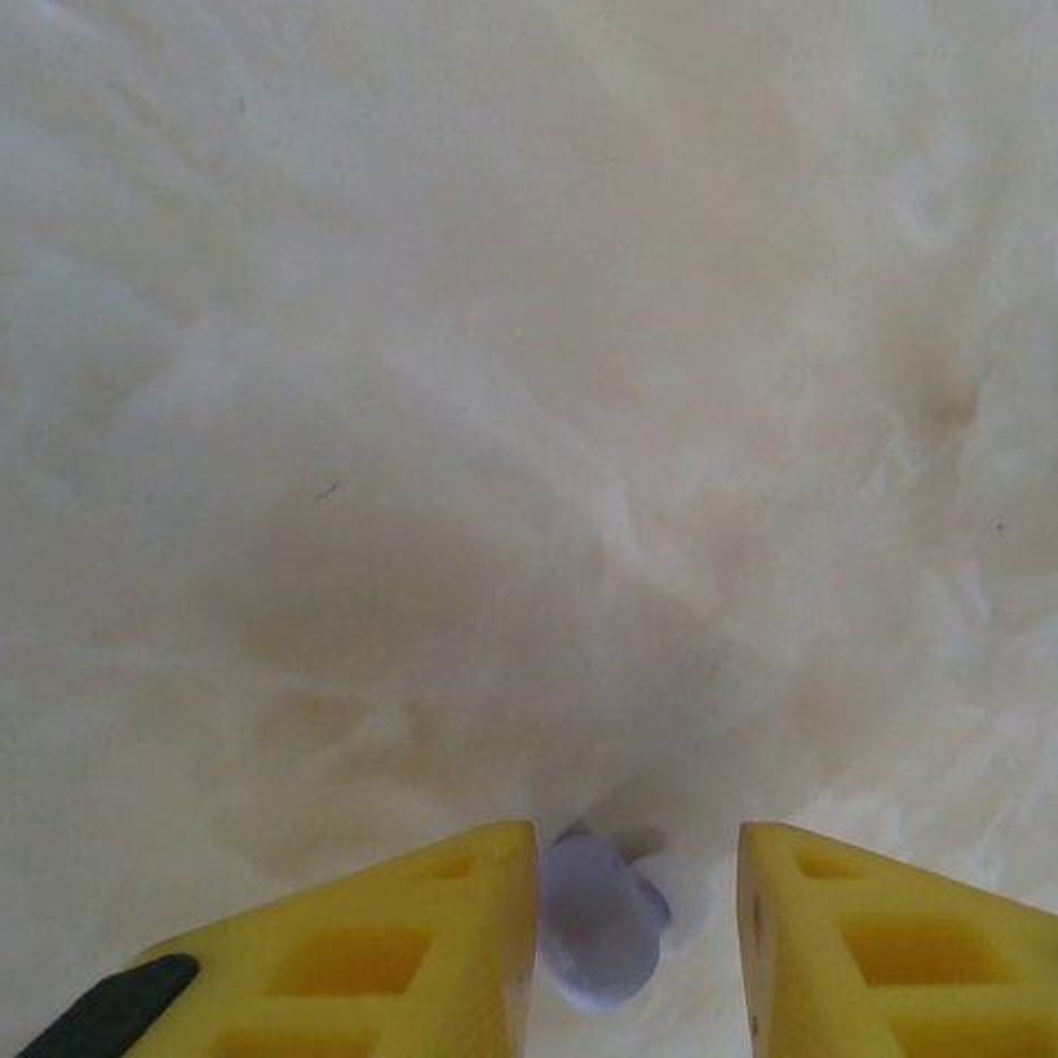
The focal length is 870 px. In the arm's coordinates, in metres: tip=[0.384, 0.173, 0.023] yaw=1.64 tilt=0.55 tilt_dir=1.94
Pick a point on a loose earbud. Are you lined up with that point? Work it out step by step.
Loose earbud: at (600, 926)
Going straight down, the gripper lands at: (571, 790)
Error right in the picture: about -0.001 m
Error up in the picture: about -0.014 m
Picture right, in the arm's axes = (cos(yaw), sin(yaw)) = (cos(1.64), sin(1.64)) = (-0.069, 0.998)
Picture up, in the arm's axes = (-sin(yaw), cos(yaw)) = (-0.998, -0.069)
Move = error right * picture right + error up * picture up = -0.001 * (-0.069, 0.998) + (-0.014) * (-0.998, -0.069) = (0.014, 0.000) m
Goal = tip + move = (0.384, 0.173) + (0.014, 0.000) = (0.398, 0.173) m
Length of the move = sqrt(0.014^2 + 0.000^2) = 0.014 m
Lined up (within 0.02 m)? 0.014 < 0.02, so yes
